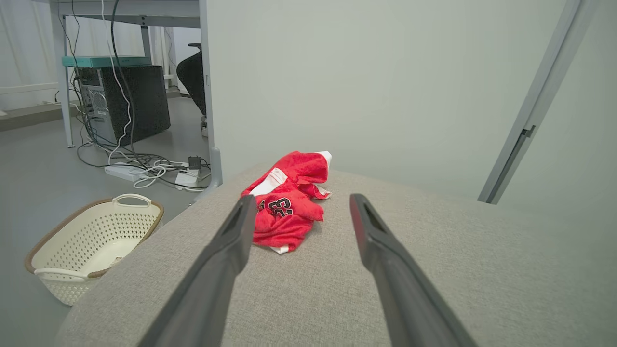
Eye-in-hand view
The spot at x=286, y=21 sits 27.2 in from the camera.
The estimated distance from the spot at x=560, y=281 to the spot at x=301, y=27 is 31.1 in.
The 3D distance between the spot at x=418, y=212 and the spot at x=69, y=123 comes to 76.2 in.
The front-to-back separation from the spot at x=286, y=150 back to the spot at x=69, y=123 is 19.1 in.
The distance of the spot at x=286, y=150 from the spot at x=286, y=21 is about 15.9 in.
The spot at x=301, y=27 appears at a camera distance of 27.0 in.
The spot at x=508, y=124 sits 25.2 in from the camera.
